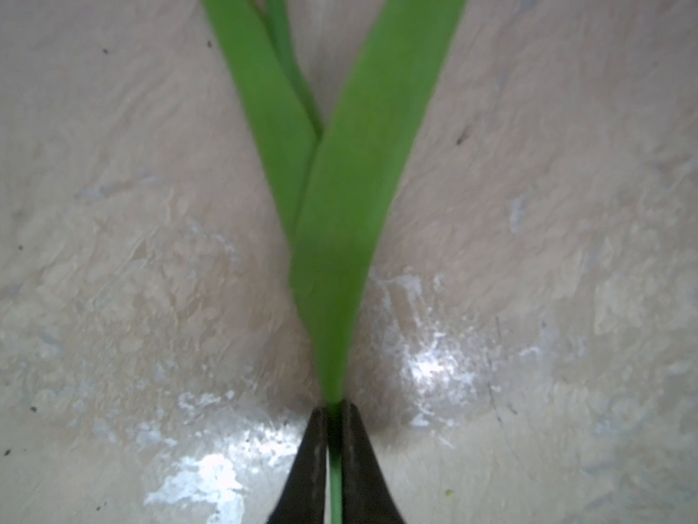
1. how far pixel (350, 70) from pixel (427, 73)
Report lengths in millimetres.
Approximately 21 millimetres.
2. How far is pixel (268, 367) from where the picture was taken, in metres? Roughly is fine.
I'd estimate 0.09 metres.
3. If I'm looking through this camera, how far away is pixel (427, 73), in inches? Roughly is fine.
Depth: 3 inches.
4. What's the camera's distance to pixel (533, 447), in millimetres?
That's 104 millimetres.
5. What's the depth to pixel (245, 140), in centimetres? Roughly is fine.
Maybe 8 centimetres.
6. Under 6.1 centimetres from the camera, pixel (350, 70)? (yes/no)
no
